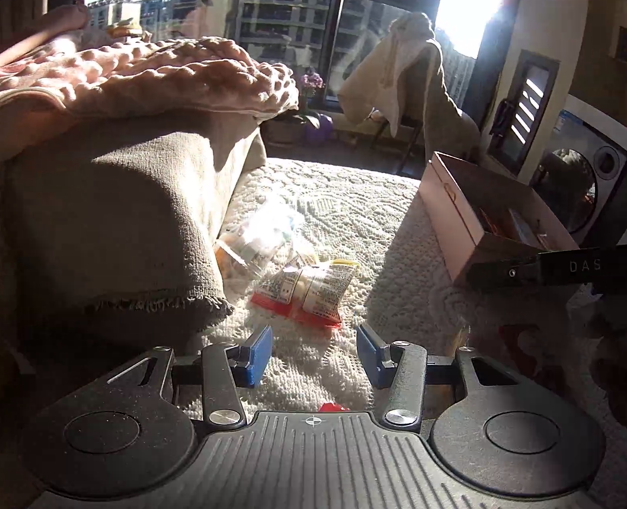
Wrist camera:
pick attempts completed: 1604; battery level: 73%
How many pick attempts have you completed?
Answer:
I have completed 1604 pick attempts.
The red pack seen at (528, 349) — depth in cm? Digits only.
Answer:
22.7
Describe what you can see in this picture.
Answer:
A black gripper with blue-tipped fingers faces some small plastic packets on a pale textured cover, with a fabric-covered seat on the left, an open pink box on the right and sunlit windows behind.
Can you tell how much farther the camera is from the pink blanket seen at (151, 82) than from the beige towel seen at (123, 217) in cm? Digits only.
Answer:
2.1
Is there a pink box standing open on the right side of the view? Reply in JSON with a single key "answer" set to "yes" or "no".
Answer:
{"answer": "yes"}
